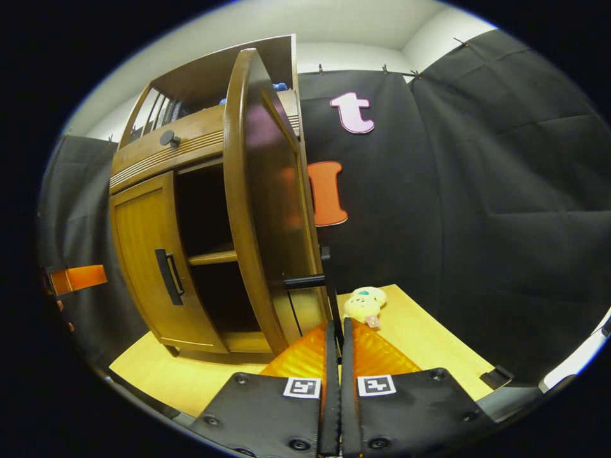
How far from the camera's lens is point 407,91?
87.1cm

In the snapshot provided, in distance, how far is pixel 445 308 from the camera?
84.3 centimetres

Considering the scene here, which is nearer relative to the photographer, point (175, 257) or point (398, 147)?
point (175, 257)

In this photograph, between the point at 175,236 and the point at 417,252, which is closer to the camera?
the point at 175,236

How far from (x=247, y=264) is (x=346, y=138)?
3.276 feet

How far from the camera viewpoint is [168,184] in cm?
37.8

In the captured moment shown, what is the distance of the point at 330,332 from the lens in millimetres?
110

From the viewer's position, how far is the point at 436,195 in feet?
2.952

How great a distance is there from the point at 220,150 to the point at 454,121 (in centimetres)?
106.2

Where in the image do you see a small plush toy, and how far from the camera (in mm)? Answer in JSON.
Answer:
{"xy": [363, 305], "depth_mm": 674}

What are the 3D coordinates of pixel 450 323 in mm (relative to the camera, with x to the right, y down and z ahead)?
(775, 595, 784)

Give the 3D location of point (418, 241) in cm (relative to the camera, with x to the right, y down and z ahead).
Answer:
(58.3, 7.2, 93.5)

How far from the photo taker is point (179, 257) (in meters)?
0.396

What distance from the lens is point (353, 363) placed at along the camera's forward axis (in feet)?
0.246

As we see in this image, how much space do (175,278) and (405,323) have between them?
0.722 m

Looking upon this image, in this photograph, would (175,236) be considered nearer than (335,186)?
Yes

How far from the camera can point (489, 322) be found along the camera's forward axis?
20.89 inches

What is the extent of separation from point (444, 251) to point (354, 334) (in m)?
1.052

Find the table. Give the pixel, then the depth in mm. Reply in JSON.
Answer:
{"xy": [435, 343], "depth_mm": 407}
